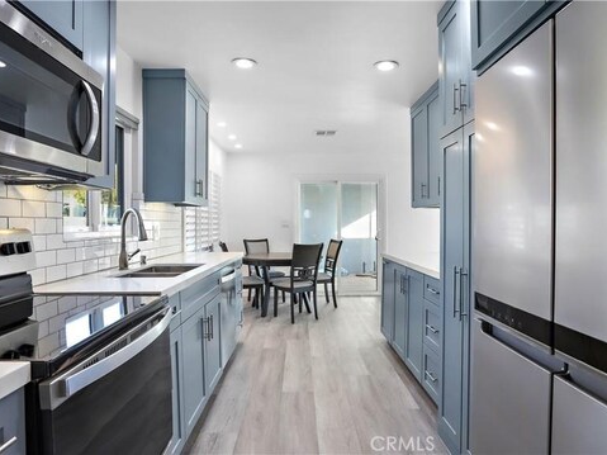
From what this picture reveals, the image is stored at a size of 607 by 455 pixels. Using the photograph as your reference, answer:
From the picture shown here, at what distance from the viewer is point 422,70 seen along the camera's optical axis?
276 centimetres

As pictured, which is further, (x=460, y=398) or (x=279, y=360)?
(x=279, y=360)

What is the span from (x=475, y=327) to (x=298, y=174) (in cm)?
515

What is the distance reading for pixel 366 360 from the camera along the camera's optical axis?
329cm

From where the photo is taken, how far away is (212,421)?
2.31 m

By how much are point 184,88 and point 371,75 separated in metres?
1.41

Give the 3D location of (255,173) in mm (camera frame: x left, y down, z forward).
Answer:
(779, -894, 6264)

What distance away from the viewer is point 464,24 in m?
1.69

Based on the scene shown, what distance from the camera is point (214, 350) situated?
8.24ft

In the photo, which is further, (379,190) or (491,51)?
(379,190)

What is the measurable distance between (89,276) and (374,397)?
6.32 ft

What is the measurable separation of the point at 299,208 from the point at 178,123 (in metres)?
3.54

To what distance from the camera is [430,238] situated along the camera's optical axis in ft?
20.4

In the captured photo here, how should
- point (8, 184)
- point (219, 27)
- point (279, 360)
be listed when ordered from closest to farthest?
point (8, 184), point (219, 27), point (279, 360)

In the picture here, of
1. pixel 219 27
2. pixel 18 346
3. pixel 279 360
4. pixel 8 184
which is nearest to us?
pixel 18 346

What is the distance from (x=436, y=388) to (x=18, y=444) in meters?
2.14

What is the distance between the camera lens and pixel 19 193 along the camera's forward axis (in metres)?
1.59

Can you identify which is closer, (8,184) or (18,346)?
(18,346)

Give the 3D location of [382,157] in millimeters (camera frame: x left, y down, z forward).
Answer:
(-1290, -1137, 6160)

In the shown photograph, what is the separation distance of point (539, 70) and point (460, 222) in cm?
89

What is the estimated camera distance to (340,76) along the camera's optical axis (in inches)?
114

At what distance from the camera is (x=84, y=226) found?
2.11m

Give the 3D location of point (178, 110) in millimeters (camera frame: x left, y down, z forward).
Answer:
(932, -871, 2872)
